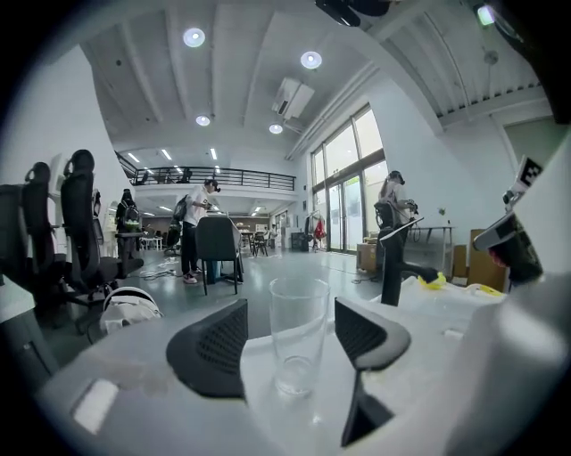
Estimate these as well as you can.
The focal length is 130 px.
Operator: Camera-to-pixel (316, 224) range?
Robot: 4.62 m
Operator: Estimate how far from the lens pixel (358, 295) is.
Robot: 1.35 m
Operator: how far away is pixel (291, 128) from the camera in this shot
Robot: 4.61 m
Operator: What's the straight distance from pixel (364, 256) over to pixel (388, 124)?
Robot: 2.90 m
Operator: I need the actual distance from pixel (316, 224) to pixel (291, 128), not the on-screen one.
Robot: 4.02 m
Operator: What's the distance to pixel (364, 256) from the camera position?
Robot: 2.25 m
Operator: What is the true 3D distance from pixel (296, 270) to pixel (358, 295)?
Robot: 1.26 m
Operator: quick check: pixel (388, 124) or pixel (343, 286) closer to cam?
Robot: Pixel (343, 286)
